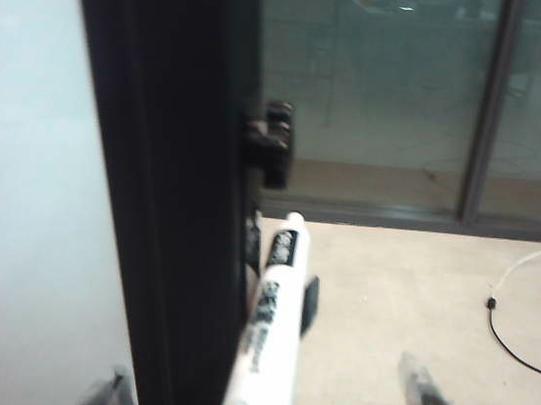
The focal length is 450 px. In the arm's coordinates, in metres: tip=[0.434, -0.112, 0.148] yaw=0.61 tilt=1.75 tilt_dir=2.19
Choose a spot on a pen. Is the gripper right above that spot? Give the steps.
Pen: at (268, 340)
Spot straight below the gripper: (268, 382)
Gap right in the picture ≈ -0.002 m
Gap up in the picture ≈ 0.013 m
Picture right, in the arm's axes = (cos(yaw), sin(yaw)) = (cos(0.61), sin(0.61)) = (0.820, 0.573)
Picture up, in the arm's axes = (-sin(yaw), cos(yaw)) = (-0.573, 0.820)
Move = gap right × picture right + gap up × picture up = -0.002 × (0.820, 0.573) + 0.013 × (-0.573, 0.820) = (-0.009, 0.010) m
Target = tip + move = (0.434, -0.112) + (-0.009, 0.010) = (0.425, -0.102) m
Distance to move = √((-0.009)² + 0.010²) = 0.013 m
Lined up (within 0.02 m)? 0.013 < 0.02, so yes
